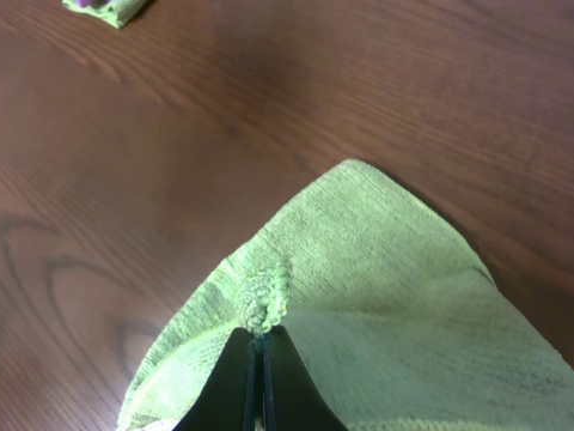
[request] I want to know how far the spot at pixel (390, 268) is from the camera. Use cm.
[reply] around 33cm
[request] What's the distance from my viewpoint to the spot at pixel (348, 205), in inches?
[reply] around 14in
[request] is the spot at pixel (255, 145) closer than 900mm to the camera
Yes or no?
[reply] yes
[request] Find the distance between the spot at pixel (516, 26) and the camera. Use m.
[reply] around 0.37m
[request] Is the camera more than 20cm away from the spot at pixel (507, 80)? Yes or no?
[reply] yes
